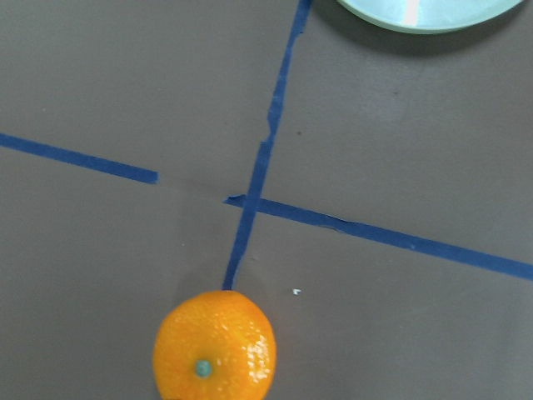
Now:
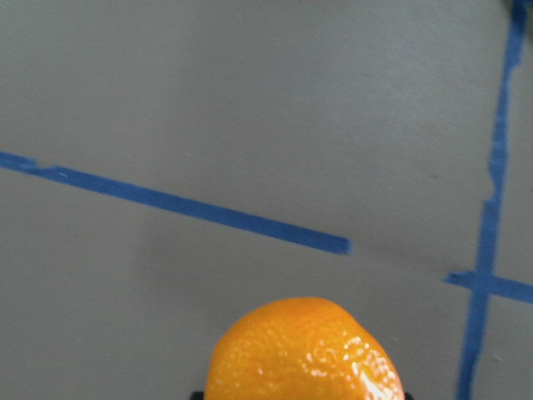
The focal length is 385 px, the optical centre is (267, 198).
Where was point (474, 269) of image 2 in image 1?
[246, 193]
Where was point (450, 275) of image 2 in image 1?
[228, 198]
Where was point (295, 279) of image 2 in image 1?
[115, 201]
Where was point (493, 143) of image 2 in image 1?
[273, 97]
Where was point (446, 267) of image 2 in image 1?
[226, 193]
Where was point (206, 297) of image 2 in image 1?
[51, 214]
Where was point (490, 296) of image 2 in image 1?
[256, 213]
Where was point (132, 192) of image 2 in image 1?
[3, 137]
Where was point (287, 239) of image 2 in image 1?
[112, 172]
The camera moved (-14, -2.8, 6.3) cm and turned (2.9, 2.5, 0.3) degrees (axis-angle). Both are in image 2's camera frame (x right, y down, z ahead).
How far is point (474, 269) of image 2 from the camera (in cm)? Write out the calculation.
Same point in image 1: (246, 193)
Lens distortion: small
With the camera's turn undone = (246, 193) rotated by (-2.9, -2.5, -0.3) degrees = (229, 213)
Shift in x = 229 − 474 = -245 px
Pixels from centre = 229 − 267 = -38 px
Depth = (focal length × move right − pixels from centre × move ahead) ÷ shift = (385 × (-14) − (-38) × 6.3) ÷ (-245) = (-5390 − (-239.4)) ÷ (-245) = -5150.6 ÷ (-245) = 21.0 cm
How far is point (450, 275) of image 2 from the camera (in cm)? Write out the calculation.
Same point in image 1: (228, 198)
Lens distortion: small
With the camera's turn undone = (228, 198) rotated by (-2.9, -2.5, -0.3) degrees = (211, 218)
Shift in x = 211 − 450 = -239 px
Pixels from centre = 211 − 267 = -56 px
Depth = (focal length × move right − pixels from centre × move ahead) ÷ shift = (385 × (-14) − (-56) × 6.3) ÷ (-239) = (-5390 − (-352.8)) ÷ (-239) = -5037.2 ÷ (-239) = 21.1 cm
